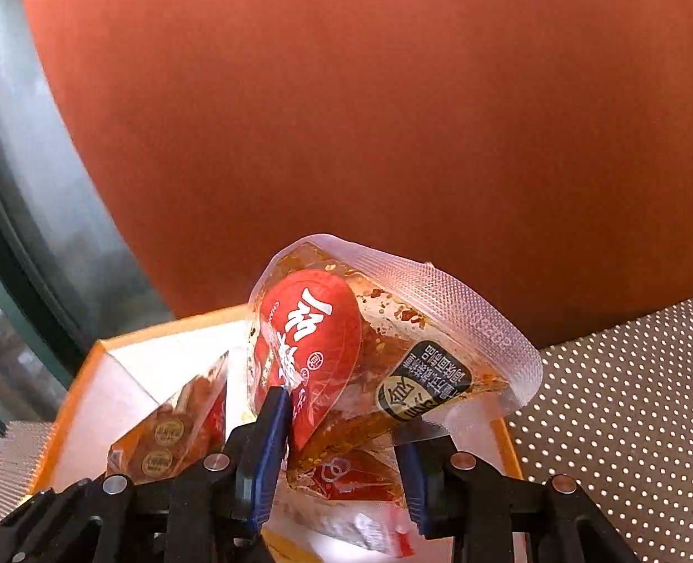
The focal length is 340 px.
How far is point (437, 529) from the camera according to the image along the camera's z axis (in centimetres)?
6.1

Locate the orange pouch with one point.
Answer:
[174,430]

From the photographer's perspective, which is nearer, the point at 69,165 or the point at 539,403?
the point at 539,403

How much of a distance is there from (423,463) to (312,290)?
0.214 ft

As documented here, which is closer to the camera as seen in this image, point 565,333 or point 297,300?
point 297,300

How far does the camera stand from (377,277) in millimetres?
110

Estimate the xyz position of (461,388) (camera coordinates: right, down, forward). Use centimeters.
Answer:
(3.1, 2.8, 8.4)

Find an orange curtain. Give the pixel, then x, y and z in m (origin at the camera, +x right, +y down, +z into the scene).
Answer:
[397,124], at (0.036, -0.111, 0.225)

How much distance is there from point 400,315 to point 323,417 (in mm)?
37

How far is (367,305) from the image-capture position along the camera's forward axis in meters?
0.10

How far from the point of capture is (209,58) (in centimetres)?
18.4

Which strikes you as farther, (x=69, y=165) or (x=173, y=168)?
(x=69, y=165)

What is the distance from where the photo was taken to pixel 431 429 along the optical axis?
86 millimetres

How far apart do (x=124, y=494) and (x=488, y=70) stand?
0.30 m

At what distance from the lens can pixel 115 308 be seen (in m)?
0.53

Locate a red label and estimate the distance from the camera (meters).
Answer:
(335, 341), 0.101 meters

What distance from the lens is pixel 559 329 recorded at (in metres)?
0.32

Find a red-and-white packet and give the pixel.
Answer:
(358, 519)

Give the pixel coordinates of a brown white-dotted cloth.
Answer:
(647,430)

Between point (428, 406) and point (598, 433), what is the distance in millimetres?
224

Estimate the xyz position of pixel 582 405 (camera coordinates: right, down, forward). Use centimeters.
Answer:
(19.2, 9.8, 21.8)

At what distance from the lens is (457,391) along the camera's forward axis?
8.4 centimetres
